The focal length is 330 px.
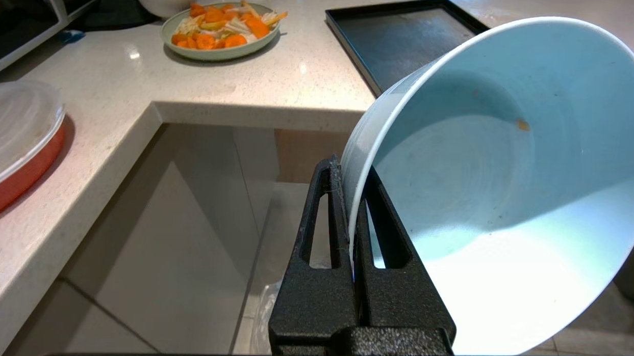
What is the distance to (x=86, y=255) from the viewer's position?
372 mm

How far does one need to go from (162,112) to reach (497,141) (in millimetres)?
423

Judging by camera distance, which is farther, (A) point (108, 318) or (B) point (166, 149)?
(B) point (166, 149)

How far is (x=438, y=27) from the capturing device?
58.9 centimetres

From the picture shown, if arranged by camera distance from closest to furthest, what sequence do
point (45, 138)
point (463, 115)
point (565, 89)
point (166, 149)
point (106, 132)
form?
point (565, 89), point (463, 115), point (45, 138), point (106, 132), point (166, 149)

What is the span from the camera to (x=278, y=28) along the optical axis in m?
0.555

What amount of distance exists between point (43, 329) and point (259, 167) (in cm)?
76.5

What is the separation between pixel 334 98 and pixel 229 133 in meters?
0.416

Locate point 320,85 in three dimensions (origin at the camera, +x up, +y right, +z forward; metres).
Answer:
(0.129, 0.004, 0.472)

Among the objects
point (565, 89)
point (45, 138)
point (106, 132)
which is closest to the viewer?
point (565, 89)

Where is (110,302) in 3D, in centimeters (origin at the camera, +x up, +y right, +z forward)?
(-15.9, -26.5, 41.9)

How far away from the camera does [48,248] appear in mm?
303

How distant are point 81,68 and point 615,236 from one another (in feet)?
2.176

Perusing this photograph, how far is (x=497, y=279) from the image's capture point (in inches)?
8.00

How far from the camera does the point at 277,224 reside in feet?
4.225

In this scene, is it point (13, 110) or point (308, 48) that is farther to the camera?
point (308, 48)

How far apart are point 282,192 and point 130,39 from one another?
887mm

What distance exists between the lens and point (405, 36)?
1.857 feet

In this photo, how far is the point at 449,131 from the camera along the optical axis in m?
0.206

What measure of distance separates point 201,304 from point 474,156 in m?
0.660

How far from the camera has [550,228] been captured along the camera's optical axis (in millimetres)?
202

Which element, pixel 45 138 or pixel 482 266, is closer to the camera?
pixel 482 266

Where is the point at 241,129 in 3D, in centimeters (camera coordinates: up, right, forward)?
(12.8, -20.1, 87.6)
